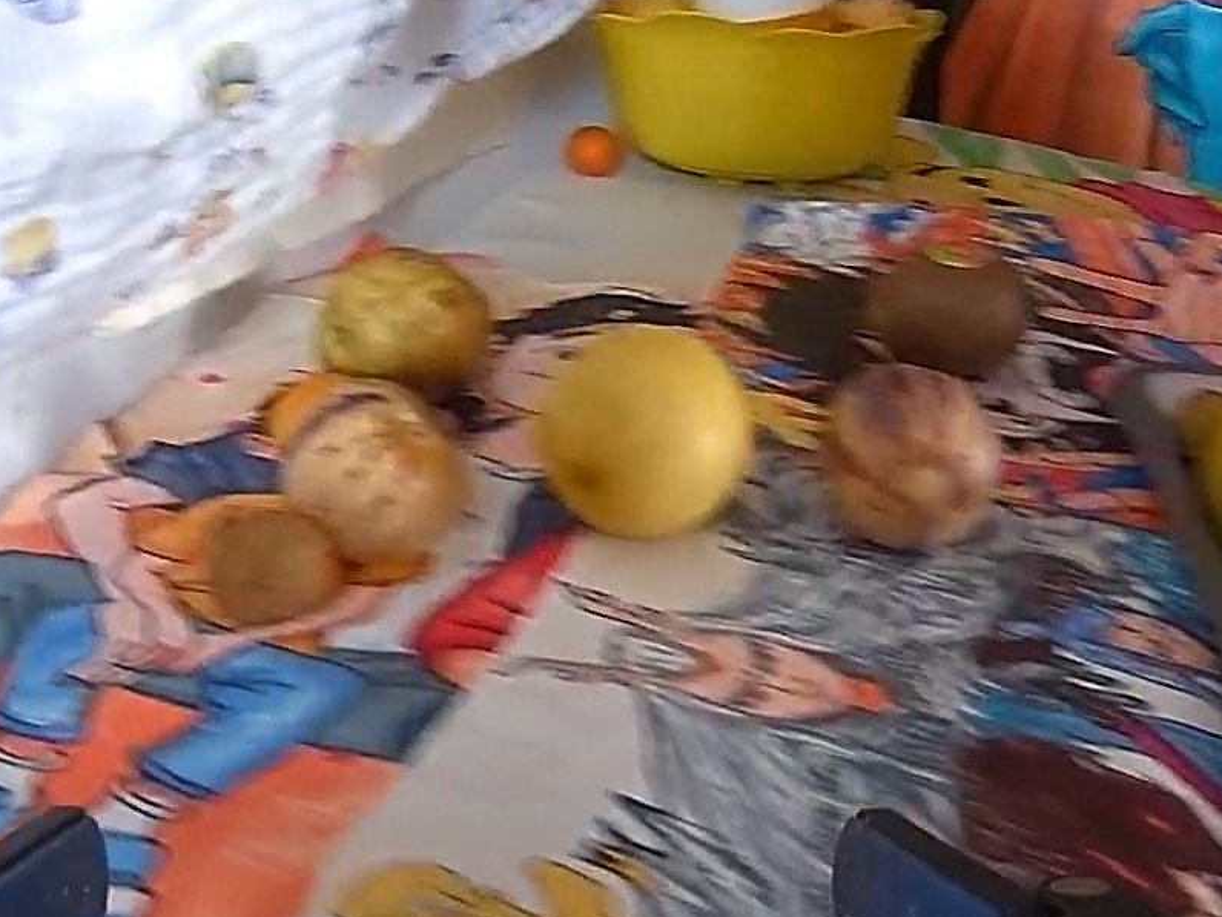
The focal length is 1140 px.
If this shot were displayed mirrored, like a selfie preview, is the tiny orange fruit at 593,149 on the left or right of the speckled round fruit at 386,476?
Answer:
Left
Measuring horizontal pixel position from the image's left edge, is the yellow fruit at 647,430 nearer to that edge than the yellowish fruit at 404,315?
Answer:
No
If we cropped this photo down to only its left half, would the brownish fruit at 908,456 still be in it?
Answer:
No
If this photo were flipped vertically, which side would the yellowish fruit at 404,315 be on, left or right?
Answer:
Left
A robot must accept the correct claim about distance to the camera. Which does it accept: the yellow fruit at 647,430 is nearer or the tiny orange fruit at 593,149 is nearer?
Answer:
The yellow fruit is nearer
